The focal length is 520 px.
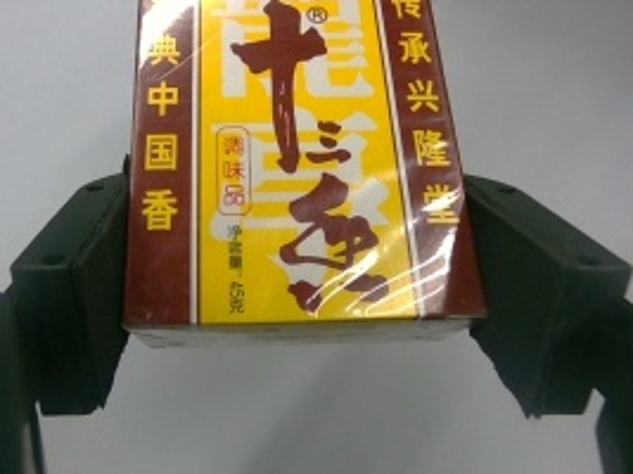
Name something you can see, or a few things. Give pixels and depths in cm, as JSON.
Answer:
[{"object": "box", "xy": [297, 129], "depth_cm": 8.6}]

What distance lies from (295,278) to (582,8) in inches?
10.32

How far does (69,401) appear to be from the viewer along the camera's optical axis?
0.069 metres

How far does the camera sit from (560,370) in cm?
7.4

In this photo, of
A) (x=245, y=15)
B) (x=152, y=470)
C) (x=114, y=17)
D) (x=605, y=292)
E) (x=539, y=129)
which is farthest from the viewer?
(x=114, y=17)

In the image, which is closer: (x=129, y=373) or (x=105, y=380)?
(x=105, y=380)

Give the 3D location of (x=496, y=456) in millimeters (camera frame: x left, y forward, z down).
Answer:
(-53, 159, 65)

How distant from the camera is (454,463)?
0.516ft

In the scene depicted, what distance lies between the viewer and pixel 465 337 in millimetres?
178

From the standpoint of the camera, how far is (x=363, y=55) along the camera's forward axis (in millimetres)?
92

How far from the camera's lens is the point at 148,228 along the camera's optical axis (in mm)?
77

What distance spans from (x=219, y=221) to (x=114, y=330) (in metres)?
0.023

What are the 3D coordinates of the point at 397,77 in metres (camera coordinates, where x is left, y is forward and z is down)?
(-0.014, 0.092, -0.028)

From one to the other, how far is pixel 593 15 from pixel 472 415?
21.2 centimetres

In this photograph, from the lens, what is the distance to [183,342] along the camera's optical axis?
88mm

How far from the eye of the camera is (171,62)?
0.287ft

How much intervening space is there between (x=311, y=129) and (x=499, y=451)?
0.123 m

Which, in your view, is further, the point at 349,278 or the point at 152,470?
the point at 152,470
